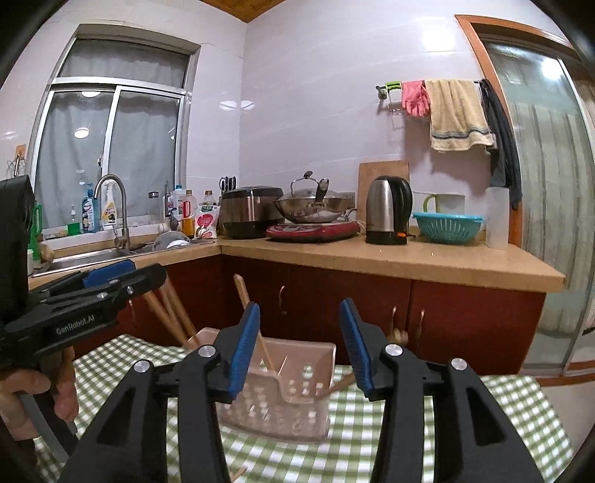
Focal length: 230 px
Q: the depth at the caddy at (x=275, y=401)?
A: Approximately 21.6cm.
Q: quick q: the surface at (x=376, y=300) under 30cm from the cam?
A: no
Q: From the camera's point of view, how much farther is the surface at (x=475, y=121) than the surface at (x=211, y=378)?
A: About 54.0cm.
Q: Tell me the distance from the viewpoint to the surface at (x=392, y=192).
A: 67.7cm, roughly.
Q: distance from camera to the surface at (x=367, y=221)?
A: About 76.2cm.
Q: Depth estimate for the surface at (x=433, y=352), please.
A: That's 46.4cm.
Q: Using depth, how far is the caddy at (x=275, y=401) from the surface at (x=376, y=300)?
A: About 39.8cm apart.
